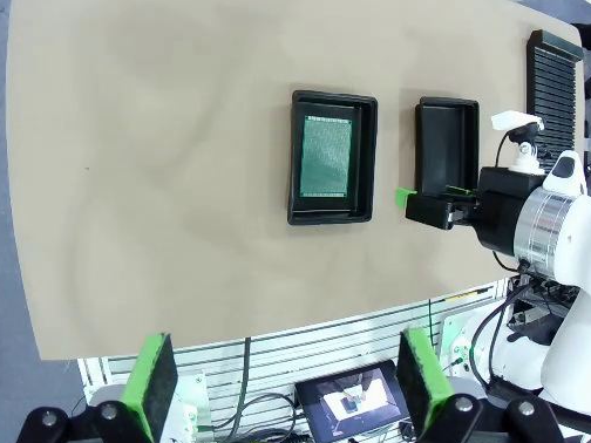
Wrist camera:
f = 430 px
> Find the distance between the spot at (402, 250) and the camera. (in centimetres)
72.1
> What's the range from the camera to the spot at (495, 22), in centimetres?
70.9
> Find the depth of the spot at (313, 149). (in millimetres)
619
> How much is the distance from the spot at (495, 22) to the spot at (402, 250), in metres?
0.490
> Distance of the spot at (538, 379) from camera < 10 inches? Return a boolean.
False
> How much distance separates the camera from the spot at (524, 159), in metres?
0.384
